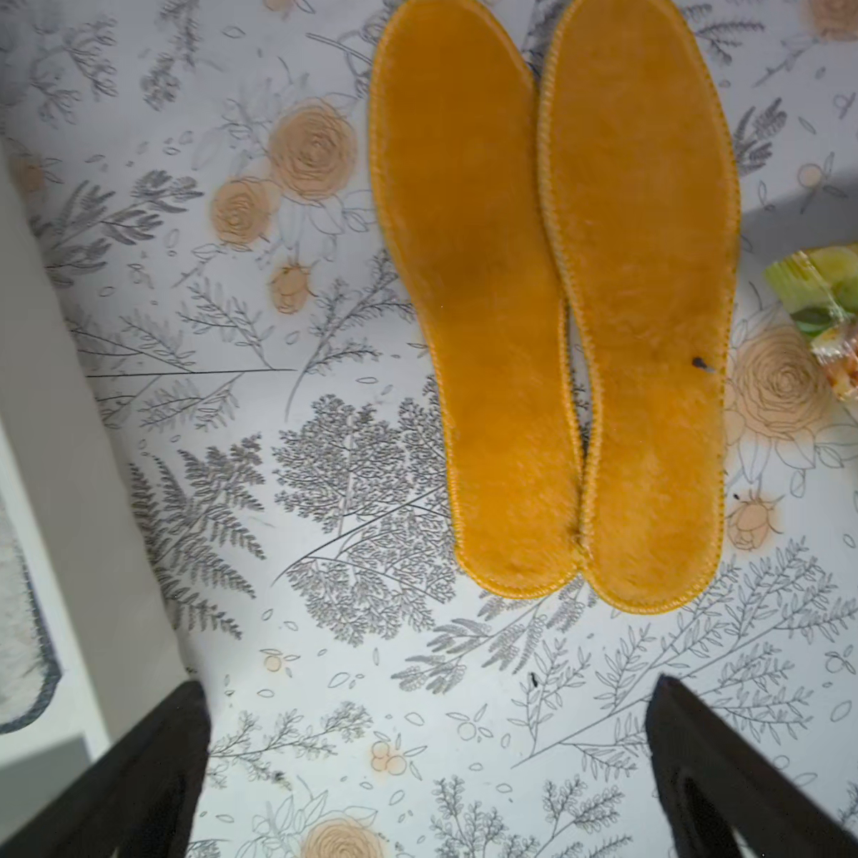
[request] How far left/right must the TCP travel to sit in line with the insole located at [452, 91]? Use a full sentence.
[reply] Relative to the jaws, the side-to-side position of the insole located at [452, 91] is 0.4 inches to the right.
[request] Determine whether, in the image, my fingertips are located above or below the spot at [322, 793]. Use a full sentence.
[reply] In the image, the fingertips are above the spot at [322, 793].
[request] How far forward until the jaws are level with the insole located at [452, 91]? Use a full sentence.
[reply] The remaining forward travel before the fingers are even with the insole located at [452, 91] is 7.0 inches.
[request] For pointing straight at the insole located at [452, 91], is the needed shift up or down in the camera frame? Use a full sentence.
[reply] Going by the hand-eye camera, the hand must shift toward the insole located at [452, 91] up.
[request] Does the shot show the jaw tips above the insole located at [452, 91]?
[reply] No.
